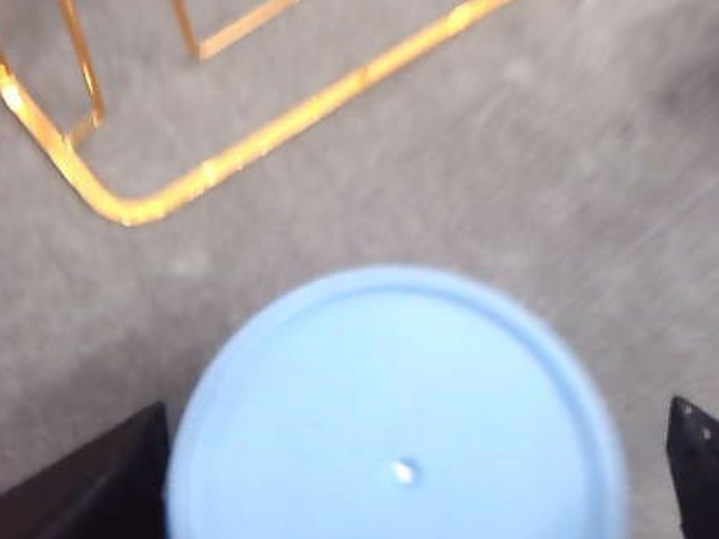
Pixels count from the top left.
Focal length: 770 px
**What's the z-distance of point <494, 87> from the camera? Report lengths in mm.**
Estimated at 258 mm.

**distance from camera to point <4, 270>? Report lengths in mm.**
Depth: 221 mm.

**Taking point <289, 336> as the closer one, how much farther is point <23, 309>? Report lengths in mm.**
My estimate is 114 mm.

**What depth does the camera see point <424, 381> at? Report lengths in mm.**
It's 102 mm away.

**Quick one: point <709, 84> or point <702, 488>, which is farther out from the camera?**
It's point <709, 84>.

